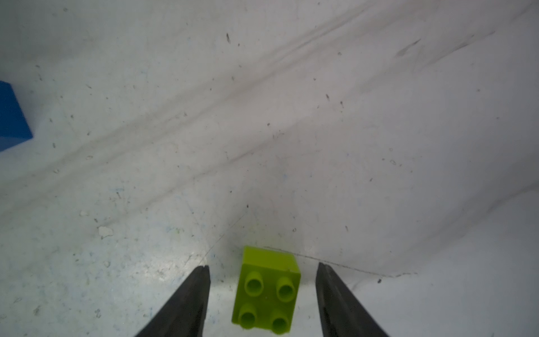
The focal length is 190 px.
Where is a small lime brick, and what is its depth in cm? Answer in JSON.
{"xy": [267, 289], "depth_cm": 9.8}
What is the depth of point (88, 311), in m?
0.114
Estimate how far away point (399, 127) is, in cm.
11.5
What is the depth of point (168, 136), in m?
0.111
